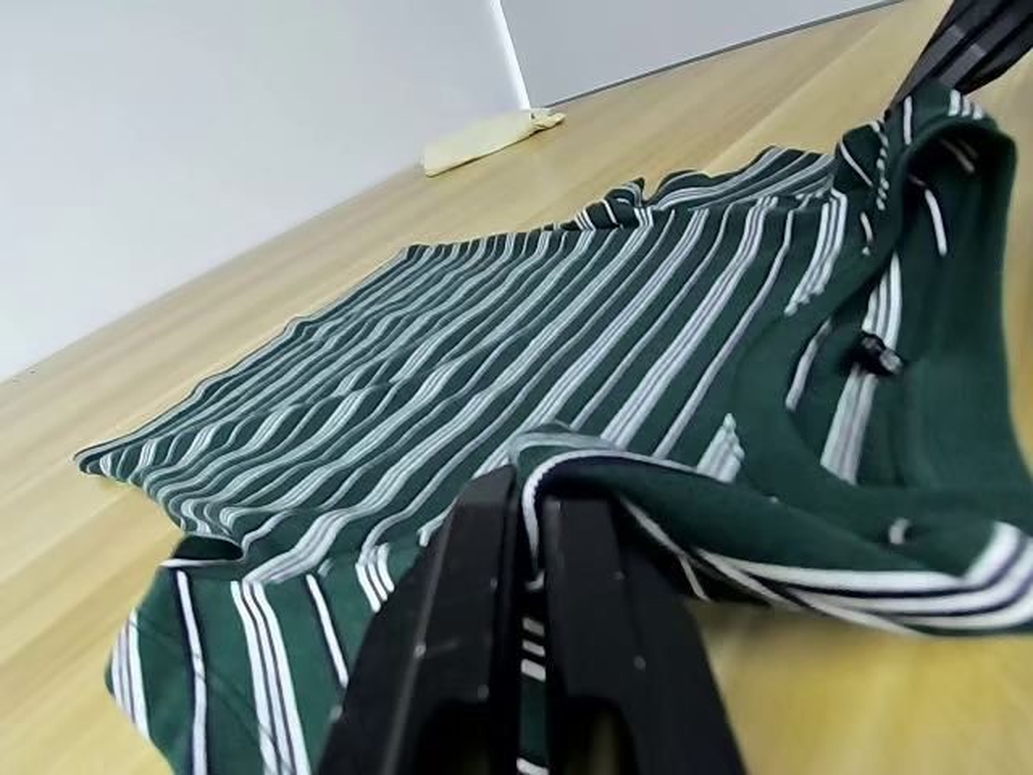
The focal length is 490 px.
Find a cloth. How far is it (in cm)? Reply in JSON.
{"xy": [651, 347], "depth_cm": 21.5}
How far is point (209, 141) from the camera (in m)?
0.630
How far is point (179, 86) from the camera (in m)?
0.595
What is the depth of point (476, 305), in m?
0.309
